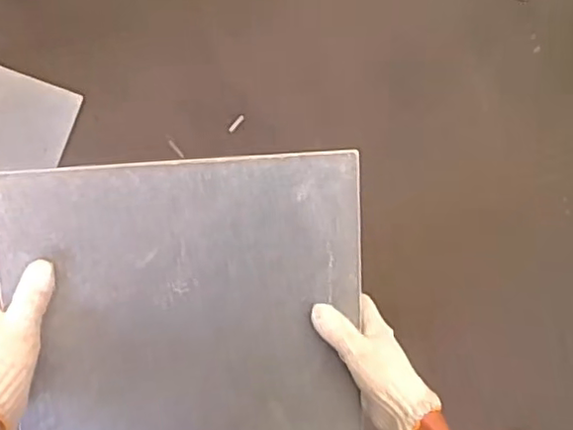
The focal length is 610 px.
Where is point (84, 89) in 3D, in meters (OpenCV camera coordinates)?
(-0.460, -0.284, 1.381)

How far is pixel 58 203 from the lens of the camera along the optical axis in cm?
47.9

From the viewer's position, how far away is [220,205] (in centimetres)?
50.3

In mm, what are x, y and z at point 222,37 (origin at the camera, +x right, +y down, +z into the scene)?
(-160, -432, 1516)

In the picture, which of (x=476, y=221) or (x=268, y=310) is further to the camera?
(x=476, y=221)

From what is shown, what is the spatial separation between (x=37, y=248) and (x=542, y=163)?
1415 mm

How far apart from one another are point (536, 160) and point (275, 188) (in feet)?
4.186

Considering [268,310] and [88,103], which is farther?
[88,103]

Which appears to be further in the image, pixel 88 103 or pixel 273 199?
pixel 88 103

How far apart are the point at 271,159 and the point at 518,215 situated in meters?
1.288

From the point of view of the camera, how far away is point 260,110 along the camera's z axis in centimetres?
151.6

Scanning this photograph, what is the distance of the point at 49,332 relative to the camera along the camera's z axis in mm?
498

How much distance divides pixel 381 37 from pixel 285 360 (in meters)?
1.248

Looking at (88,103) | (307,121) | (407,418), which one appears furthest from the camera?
(307,121)

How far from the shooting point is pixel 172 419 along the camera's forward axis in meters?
0.520

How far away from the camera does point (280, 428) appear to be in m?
0.537

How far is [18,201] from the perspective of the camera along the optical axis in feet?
1.568

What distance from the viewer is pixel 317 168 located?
516 mm

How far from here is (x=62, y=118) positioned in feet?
4.422

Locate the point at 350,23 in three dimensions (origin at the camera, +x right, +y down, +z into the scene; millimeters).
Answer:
(160, -483, 1601)

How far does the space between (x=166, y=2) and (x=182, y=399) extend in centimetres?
121.9

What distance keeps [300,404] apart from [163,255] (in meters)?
0.182

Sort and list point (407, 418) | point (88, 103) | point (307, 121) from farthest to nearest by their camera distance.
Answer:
point (307, 121) → point (88, 103) → point (407, 418)
